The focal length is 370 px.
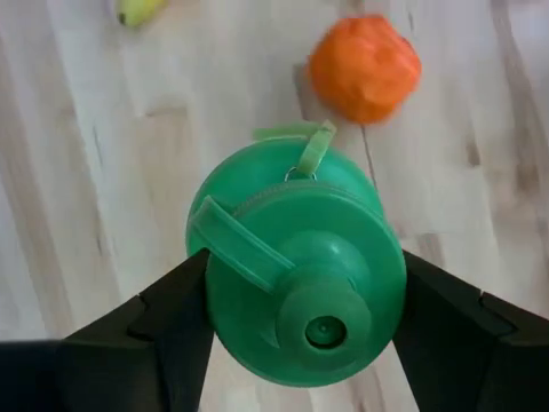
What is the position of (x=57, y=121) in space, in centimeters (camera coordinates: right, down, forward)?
(-17.4, -6.8, 29.7)

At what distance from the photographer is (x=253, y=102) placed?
11.62 inches

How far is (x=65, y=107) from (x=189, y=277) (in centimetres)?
27.6

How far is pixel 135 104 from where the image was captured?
296 millimetres

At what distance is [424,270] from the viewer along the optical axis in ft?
0.285

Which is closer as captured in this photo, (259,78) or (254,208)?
(254,208)

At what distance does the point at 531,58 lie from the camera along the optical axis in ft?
0.955

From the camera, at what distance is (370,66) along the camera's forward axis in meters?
0.232

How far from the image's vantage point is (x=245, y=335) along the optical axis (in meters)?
0.081

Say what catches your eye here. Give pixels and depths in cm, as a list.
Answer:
- solid green plastic bottle [296, 284]: 6.9 cm
- bright orange round fruit [364, 66]: 23.2 cm

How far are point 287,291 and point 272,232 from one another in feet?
0.046

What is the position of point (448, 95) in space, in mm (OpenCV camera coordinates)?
(138, -87, 293)

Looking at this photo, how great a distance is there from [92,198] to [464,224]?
0.990 feet

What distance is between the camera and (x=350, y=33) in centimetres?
23.2

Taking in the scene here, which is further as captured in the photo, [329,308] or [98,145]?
[98,145]

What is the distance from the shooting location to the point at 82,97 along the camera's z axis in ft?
0.970

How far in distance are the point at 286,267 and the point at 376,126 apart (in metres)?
0.246
